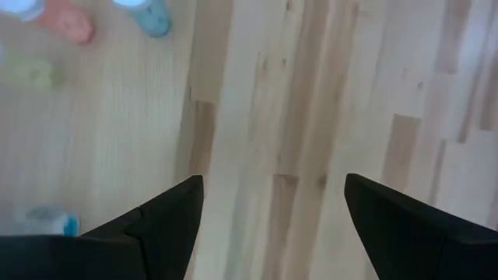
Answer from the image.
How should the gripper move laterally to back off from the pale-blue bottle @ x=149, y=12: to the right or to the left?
Right.
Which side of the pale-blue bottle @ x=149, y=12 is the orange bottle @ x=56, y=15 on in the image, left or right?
Left.
